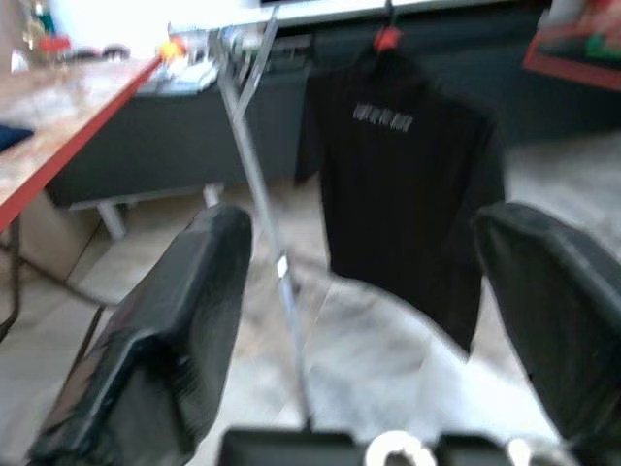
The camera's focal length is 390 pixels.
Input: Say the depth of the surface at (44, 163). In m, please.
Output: It's about 0.421 m away.
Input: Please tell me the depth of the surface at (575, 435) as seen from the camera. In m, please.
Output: 0.068 m, roughly.
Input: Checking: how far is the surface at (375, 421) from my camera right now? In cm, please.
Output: 85.9 cm or so.
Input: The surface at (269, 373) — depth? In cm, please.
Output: The camera is 97.3 cm from the surface at (269, 373).
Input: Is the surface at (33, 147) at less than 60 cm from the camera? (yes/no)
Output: Yes.
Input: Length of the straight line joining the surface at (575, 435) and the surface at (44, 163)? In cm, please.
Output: Straight line: 49.9 cm.
